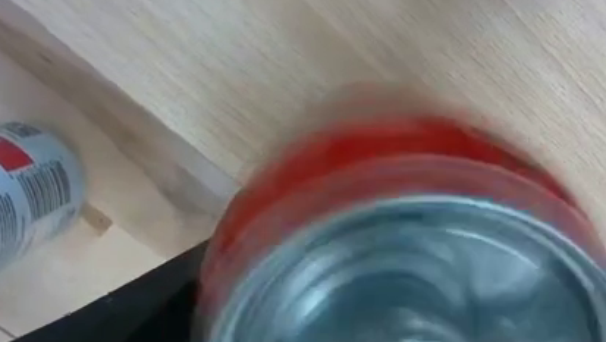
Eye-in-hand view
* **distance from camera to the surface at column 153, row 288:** 7.9 cm
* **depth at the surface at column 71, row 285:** 25.1 cm
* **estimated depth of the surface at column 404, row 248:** 6.4 cm
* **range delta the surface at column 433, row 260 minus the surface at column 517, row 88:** -10.6 cm
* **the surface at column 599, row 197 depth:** 17.9 cm
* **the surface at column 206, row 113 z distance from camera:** 18.2 cm
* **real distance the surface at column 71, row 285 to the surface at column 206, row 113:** 13.3 cm
